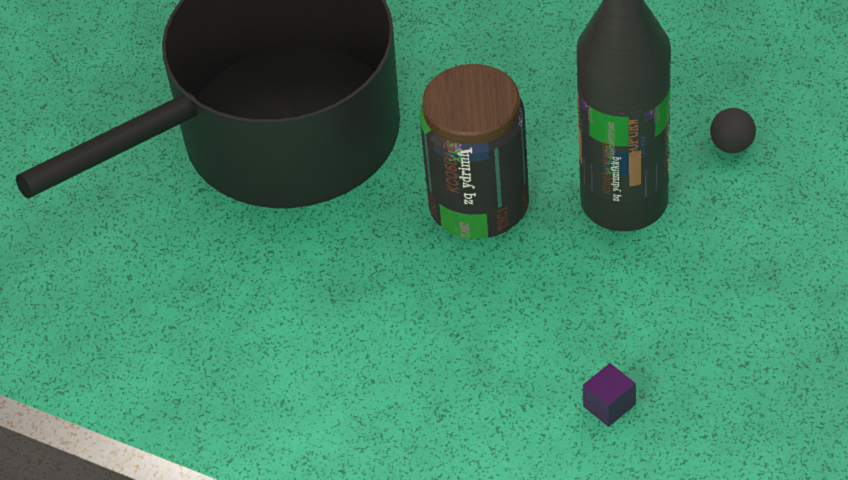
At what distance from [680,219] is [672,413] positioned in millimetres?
203

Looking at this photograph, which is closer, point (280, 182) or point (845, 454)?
point (845, 454)

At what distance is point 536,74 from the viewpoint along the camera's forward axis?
7.193 ft

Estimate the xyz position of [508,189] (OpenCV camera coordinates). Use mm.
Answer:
(71, -42, 2032)

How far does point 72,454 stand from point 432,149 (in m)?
0.584

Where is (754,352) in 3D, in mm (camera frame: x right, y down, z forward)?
(270, 92, 1979)

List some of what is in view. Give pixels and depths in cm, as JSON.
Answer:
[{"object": "pot", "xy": [265, 82], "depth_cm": 220.3}, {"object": "ball", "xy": [733, 130], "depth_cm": 208.7}]

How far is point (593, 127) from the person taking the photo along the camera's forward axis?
198.2cm

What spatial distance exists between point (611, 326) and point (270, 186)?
1.054 ft

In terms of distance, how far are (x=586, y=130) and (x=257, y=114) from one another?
33.8 centimetres

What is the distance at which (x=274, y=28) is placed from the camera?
86.99 inches

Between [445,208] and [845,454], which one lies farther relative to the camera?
[445,208]

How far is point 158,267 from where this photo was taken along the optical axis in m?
2.079

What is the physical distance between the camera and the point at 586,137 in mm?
2002

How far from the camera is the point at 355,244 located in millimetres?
2080

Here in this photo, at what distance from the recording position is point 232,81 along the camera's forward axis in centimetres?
220.7

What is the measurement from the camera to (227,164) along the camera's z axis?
2083 millimetres
